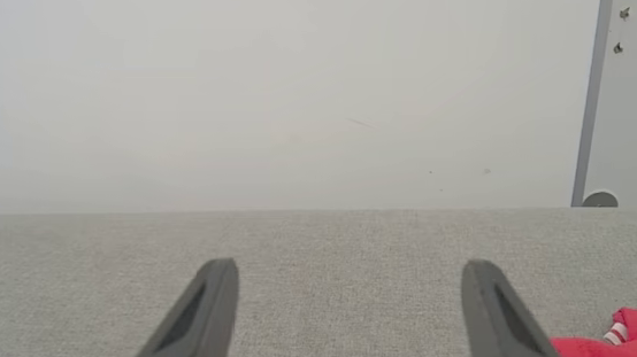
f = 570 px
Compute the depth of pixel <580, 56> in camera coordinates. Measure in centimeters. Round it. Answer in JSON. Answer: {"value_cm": 59}
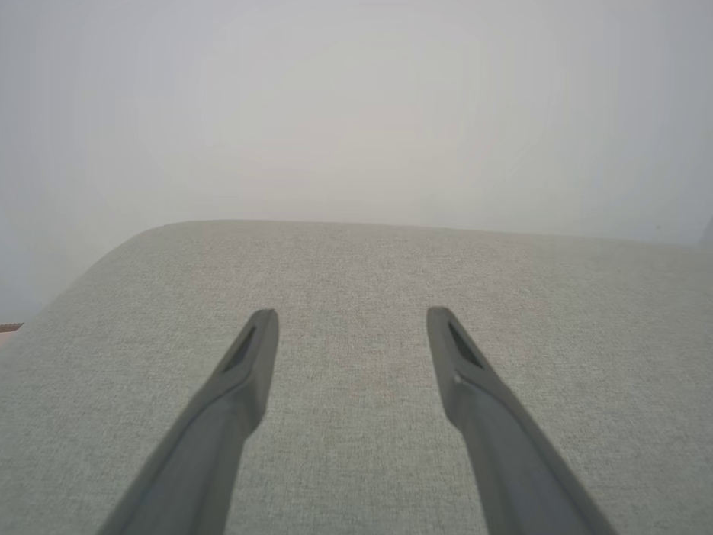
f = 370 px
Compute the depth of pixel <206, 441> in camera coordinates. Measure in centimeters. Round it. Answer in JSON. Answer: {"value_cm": 7}
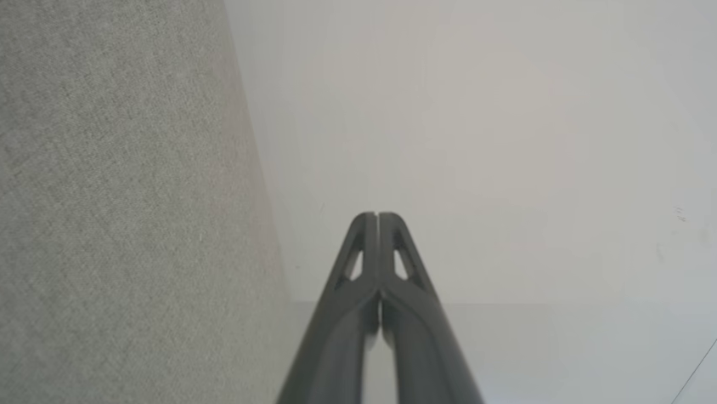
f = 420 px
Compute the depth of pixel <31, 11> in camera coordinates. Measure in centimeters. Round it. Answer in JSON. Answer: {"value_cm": 16}
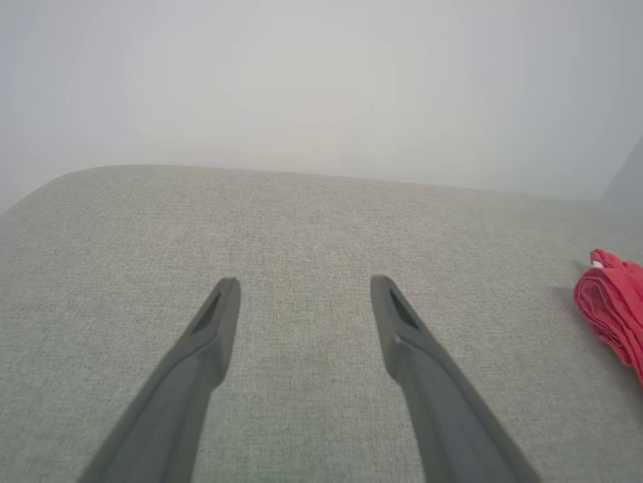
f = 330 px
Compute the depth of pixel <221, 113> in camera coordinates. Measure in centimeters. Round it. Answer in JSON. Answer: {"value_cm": 57}
